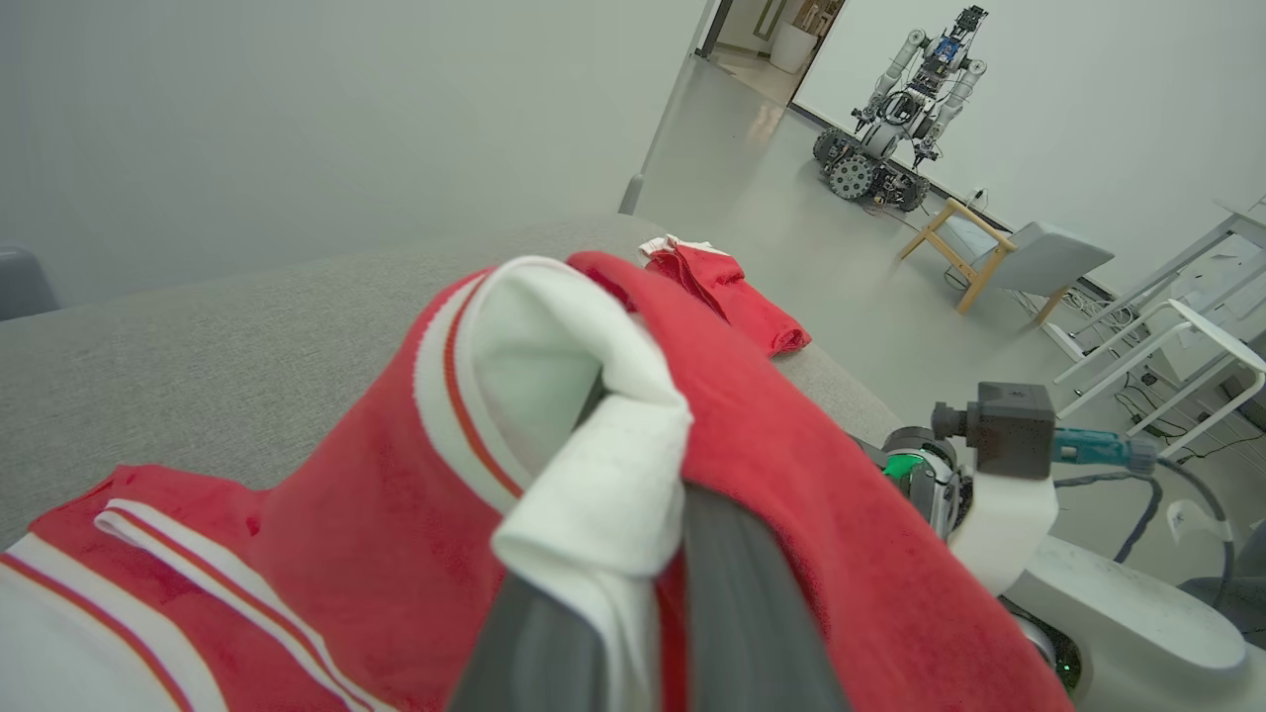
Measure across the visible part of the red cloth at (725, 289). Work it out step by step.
Physical span ~ 17.7 cm
Edges: (671, 250), (803, 346)
Apparent span = sqrt((803 - 671)**2 + (346 - 250)**2) = 163 px
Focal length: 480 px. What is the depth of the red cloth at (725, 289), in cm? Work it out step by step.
Distance = focal length * physical span / apparent span = 480 * 17.7 / 163 = 52.1 cm
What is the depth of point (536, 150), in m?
0.836
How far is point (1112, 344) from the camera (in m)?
2.509
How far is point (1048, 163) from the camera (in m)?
2.968
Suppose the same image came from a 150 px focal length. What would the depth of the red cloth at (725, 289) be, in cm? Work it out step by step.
Distance = focal length * physical span / apparent span = 150 * 17.7 / 163 = 16.3 cm
